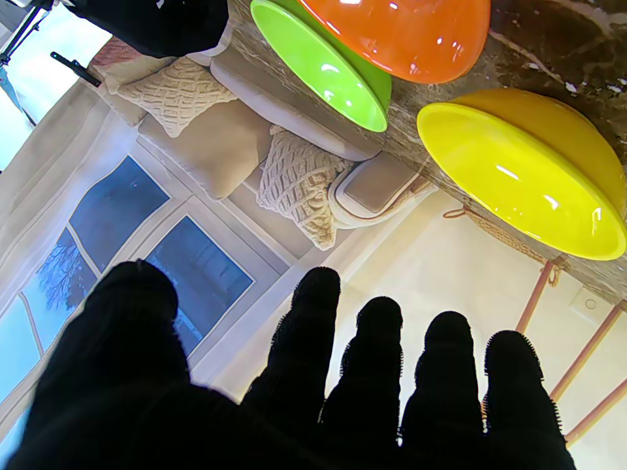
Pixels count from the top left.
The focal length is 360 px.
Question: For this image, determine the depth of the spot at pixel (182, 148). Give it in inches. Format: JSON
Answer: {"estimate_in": 31}

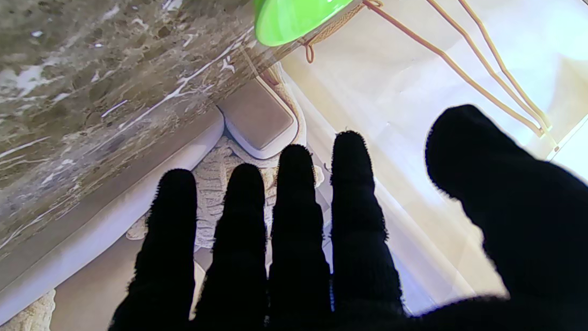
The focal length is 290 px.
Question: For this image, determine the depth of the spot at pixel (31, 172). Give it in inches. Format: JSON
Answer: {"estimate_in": 10}

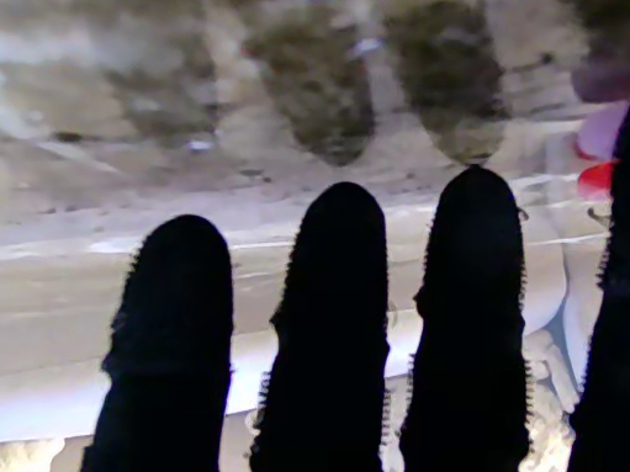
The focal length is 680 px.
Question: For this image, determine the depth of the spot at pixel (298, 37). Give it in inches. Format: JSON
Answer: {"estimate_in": 3}

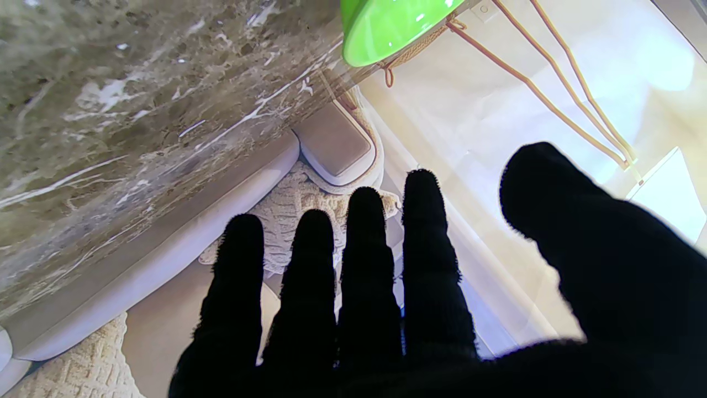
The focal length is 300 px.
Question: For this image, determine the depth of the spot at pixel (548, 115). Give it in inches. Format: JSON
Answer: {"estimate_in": 21}

